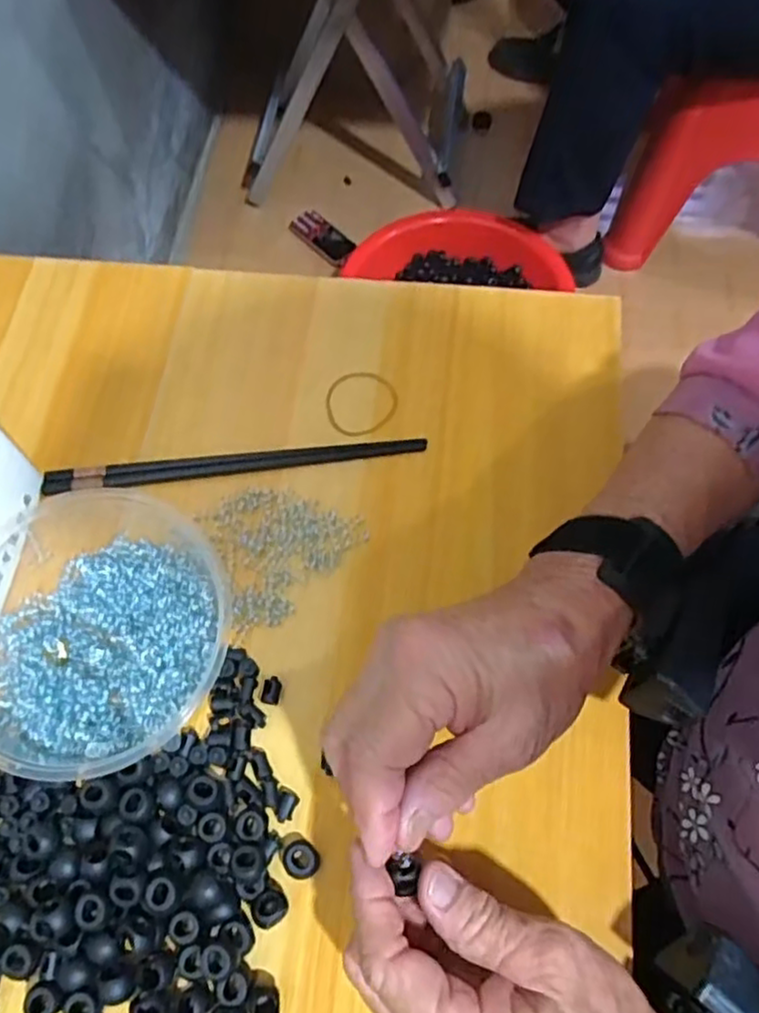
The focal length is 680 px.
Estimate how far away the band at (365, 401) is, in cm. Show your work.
Opposite edges: (324, 402), (397, 402)
Physical size: about 4.7 cm
Size in pixels = 397 - 324 = 73 px
Depth = focal length * physical size / size in pixels = 680 * 4.7 / 73 = 43.8 cm
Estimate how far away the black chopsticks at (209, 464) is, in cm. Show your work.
Opposite edges: (42, 483), (428, 444)
Physical size: about 23.8 cm
Size in pixels = sqrt((428 - 42)^2 + (483 - 444)^2) = 388 px
Depth = focal length * physical size / size in pixels = 680 * 23.8 / 388 = 41.7 cm
